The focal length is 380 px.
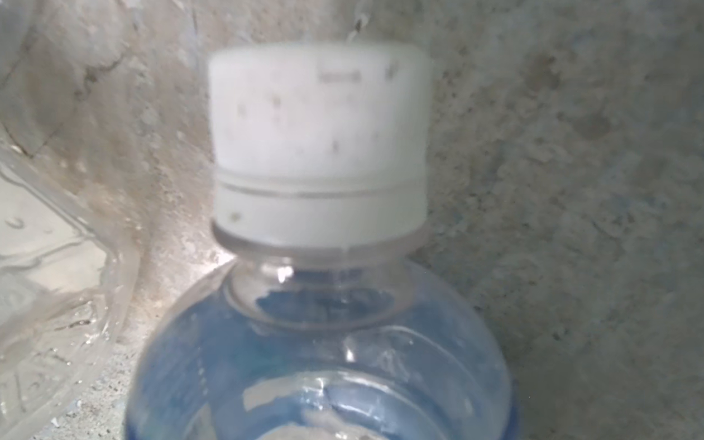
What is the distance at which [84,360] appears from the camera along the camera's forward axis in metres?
0.122

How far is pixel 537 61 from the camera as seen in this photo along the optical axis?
76mm

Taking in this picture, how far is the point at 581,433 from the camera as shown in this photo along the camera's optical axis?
9.8 centimetres

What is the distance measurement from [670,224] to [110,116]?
0.427ft

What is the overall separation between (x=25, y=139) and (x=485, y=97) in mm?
123

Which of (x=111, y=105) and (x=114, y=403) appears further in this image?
(x=114, y=403)

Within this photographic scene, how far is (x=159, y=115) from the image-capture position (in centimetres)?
9.3

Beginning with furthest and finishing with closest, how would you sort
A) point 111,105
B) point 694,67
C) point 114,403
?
point 114,403, point 111,105, point 694,67

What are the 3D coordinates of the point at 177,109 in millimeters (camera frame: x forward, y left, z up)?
(91, 44, 26)

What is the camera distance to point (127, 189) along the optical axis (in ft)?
0.331

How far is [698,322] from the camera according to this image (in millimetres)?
85

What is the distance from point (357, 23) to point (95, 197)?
3.36 inches

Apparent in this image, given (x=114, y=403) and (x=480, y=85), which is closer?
(x=480, y=85)

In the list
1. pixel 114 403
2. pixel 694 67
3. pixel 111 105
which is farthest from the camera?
pixel 114 403

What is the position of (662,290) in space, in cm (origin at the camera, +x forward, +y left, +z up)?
(8.4, -6.4, -1.4)

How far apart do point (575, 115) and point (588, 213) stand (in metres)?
0.019

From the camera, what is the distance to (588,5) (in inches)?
2.86

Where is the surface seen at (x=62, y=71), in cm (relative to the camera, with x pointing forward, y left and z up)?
(9.4, 7.6, 3.6)

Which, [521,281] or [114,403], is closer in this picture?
[521,281]

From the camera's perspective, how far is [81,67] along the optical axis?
9.3 cm

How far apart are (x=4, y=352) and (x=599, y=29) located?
13.1 cm

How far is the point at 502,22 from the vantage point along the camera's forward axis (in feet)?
0.247
